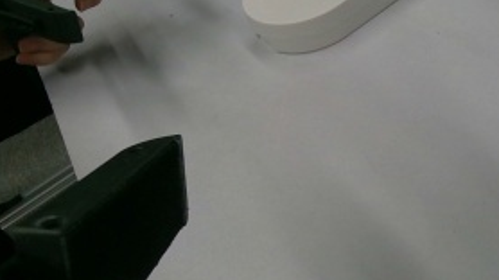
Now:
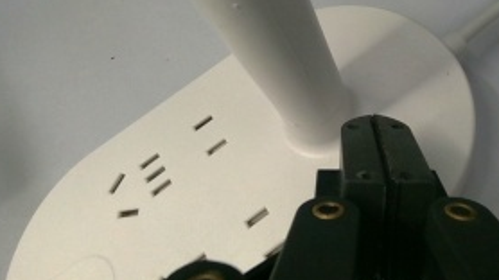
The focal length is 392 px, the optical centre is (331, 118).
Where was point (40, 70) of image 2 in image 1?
out of view
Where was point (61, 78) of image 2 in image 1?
out of view
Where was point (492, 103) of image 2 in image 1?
out of view
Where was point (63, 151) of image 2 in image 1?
out of view
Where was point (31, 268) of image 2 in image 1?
out of view
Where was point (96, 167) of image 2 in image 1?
out of view
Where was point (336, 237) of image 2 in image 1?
on the gripper
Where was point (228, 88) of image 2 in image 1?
out of view
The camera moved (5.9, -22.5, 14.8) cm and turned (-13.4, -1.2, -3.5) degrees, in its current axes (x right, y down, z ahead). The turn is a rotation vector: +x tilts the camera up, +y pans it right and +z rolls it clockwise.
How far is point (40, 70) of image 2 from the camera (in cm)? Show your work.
Match in image 1: out of view, so can't triangulate
Depth by eye: about 22.9 cm
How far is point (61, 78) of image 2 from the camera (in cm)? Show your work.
Match in image 1: out of view, so can't triangulate
Depth by eye: about 22.3 cm
